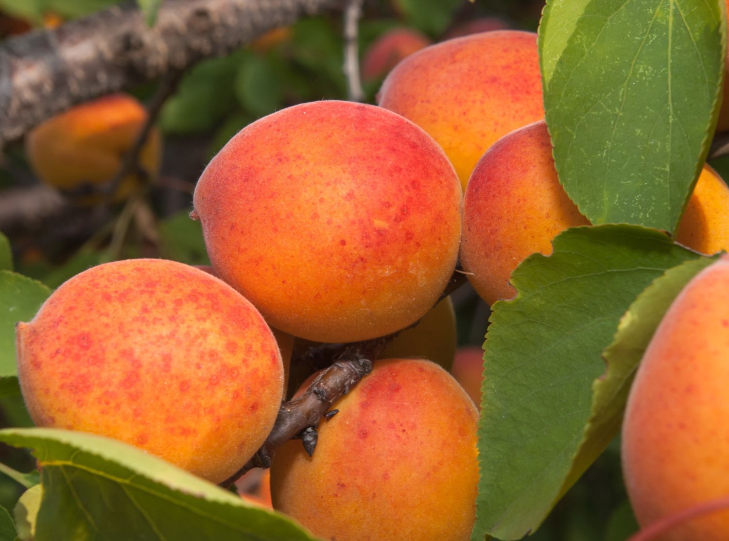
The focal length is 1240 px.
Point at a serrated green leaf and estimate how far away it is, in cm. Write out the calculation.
Position in the image: (628, 358)
Endpoints: (567, 485), (683, 262)
Span in the image = sqrt((683 - 567)**2 + (485 - 262)**2) = 251 px
Physical span ~ 4.2 cm
Depth = focal length * physical span / span in the image = 1240 * 4.2 / 251 = 20.7 cm
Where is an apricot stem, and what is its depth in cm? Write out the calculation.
Position in the image: (325, 390)
Endpoints: (222, 486), (459, 268)
Span in the image = sqrt((459 - 222)**2 + (486 - 268)**2) = 322 px
Physical span ~ 6.6 cm
Depth = focal length * physical span / span in the image = 1240 * 6.6 / 322 = 25.4 cm
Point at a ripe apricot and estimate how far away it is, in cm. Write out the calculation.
Position in the image: (155, 364)
Endpoints: (20, 325), (280, 402)
Span in the image = sqrt((280 - 20)**2 + (402 - 325)**2) = 271 px
Physical span ~ 4.8 cm
Depth = focal length * physical span / span in the image = 1240 * 4.8 / 271 = 22.0 cm
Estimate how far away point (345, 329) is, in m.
0.248
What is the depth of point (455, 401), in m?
0.257
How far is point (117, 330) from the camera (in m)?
0.219
